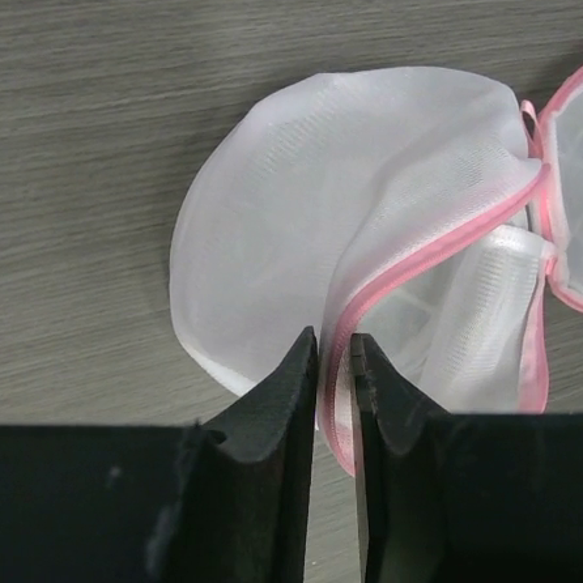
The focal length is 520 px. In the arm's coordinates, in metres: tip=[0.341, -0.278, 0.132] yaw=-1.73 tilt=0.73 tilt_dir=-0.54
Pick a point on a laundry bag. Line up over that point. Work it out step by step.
Laundry bag: at (378, 252)
Where the gripper would land: (267, 269)
Error right in the image ≈ 0.013 m
Error up in the image ≈ 0.023 m
Image right, in the arm's axes = (cos(yaw), sin(yaw)) = (cos(-1.73), sin(-1.73)) = (-0.159, -0.987)
Image up, in the arm's axes = (-sin(yaw), cos(yaw)) = (0.987, -0.159)
Move = error right * image right + error up * image up = 0.013 * (-0.159, -0.987) + 0.023 * (0.987, -0.159) = (0.021, -0.016) m
Target = tip + move = (0.341, -0.278) + (0.021, -0.016) = (0.362, -0.294) m
Distance to move = sqrt(0.021^2 + (-0.016)^2) = 0.026 m
Lined up before the move (within 0.02 m)? 0.026 >= 0.02, so no
